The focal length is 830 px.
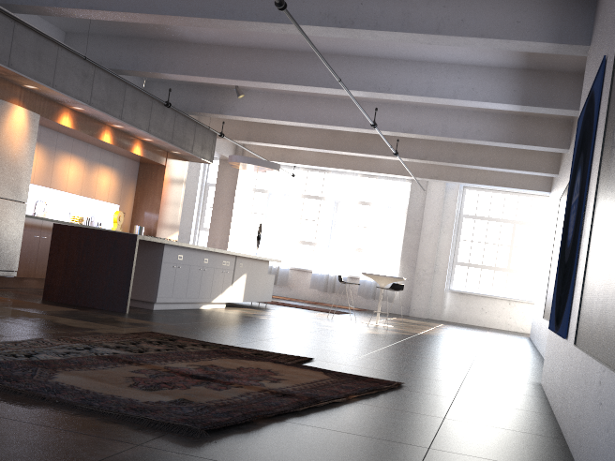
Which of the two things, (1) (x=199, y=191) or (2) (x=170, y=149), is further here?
(1) (x=199, y=191)

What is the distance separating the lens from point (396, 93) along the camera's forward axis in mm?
11816

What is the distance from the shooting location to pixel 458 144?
1735 centimetres

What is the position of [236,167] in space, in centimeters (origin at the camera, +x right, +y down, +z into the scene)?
(-140, -124, 1647)

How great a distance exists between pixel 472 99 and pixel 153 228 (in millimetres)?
7060

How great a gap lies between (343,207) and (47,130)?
11776 millimetres

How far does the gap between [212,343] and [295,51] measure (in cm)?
579

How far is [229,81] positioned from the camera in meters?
12.6

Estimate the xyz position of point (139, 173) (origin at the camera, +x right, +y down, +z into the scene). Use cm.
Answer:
(-325, -109, 1611)

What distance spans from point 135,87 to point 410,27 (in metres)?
5.67

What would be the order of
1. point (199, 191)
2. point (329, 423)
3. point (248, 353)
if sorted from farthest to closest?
point (199, 191) → point (248, 353) → point (329, 423)

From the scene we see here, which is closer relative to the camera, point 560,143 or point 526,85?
point 526,85

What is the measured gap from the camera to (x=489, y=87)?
11.5 m

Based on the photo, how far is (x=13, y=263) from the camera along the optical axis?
11.4 metres

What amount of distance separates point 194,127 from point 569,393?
1165cm

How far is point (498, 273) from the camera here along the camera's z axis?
2267 centimetres

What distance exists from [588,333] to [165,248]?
295 inches

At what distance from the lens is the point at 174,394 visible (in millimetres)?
4484

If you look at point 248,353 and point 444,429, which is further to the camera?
point 248,353

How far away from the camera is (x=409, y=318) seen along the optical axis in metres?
21.2

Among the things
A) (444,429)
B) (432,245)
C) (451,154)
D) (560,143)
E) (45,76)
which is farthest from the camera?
(432,245)

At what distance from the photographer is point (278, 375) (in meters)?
6.04

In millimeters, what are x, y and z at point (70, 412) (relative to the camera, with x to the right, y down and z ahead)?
(-1100, 848, 3834)
